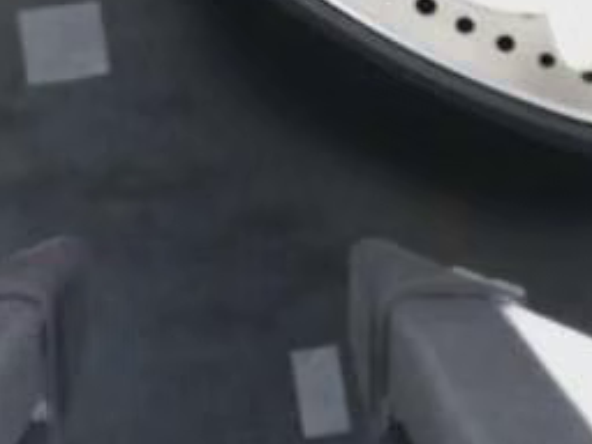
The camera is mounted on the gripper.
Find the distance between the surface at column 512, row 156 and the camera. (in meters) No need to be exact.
0.34 m
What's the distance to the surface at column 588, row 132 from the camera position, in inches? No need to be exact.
12 in
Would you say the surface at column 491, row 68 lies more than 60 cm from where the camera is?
no
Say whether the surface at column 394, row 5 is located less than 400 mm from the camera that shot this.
yes
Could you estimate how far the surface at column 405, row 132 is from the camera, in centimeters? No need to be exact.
34 cm
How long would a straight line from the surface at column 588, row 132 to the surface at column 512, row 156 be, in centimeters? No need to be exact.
3 cm
